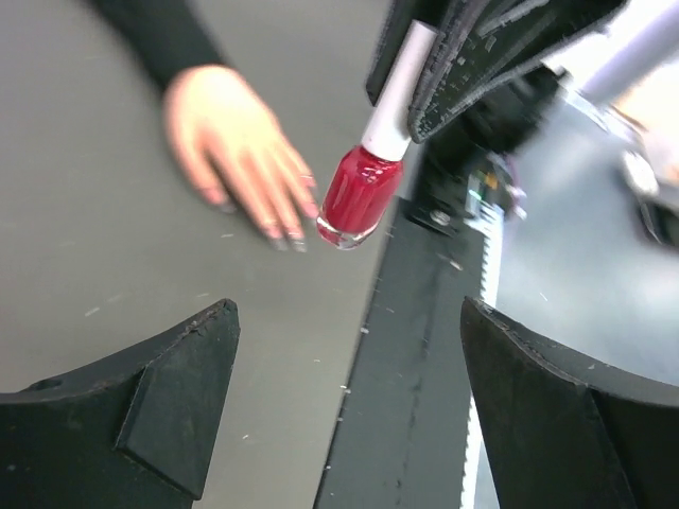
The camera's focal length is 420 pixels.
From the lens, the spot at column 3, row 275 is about 26.7 cm away.
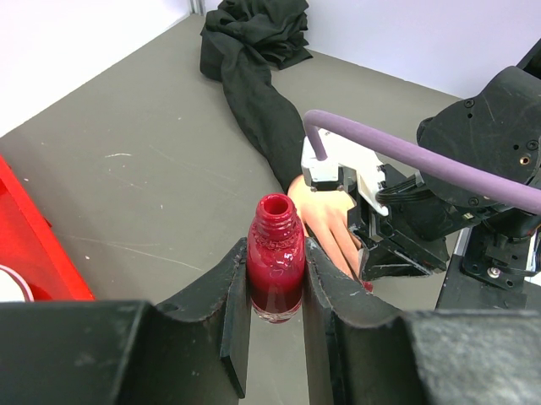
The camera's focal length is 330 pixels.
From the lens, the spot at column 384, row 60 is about 66.3 cm away.
